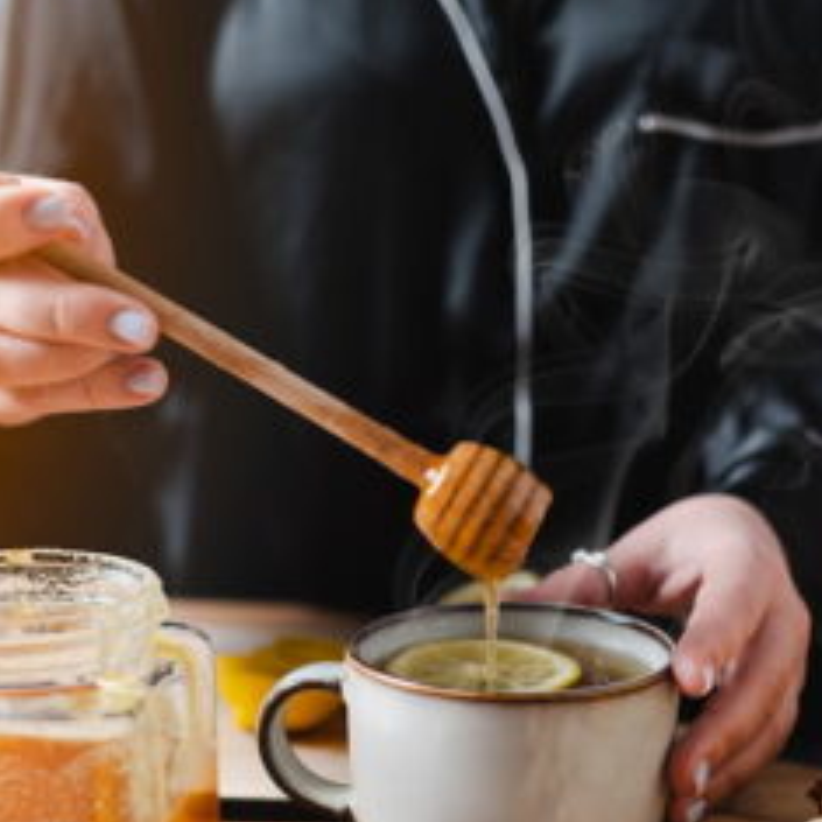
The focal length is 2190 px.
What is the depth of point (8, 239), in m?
0.633
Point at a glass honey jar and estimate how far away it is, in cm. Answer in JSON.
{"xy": [12, 760], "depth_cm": 57.4}
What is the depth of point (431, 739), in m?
0.572
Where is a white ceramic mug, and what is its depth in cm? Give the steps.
Location: (494, 771)
Opposite edges: (260, 746), (662, 792)
Size in pixels = sqrt((662 - 260)**2 + (792 - 746)**2) = 405 px
Actual size ~ 10.8 cm
Distance = focal length * actual size / size in pixels = 2190 * 10.8 / 405 = 58.4 cm
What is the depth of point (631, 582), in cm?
74.3
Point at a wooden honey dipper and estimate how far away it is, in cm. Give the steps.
Location: (445, 484)
Opposite edges: (50, 243), (529, 540)
Size in pixels = sqrt((529 - 50)**2 + (540 - 243)**2) = 564 px
Actual size ~ 16.0 cm
Distance = focal length * actual size / size in pixels = 2190 * 16.0 / 564 = 62.1 cm
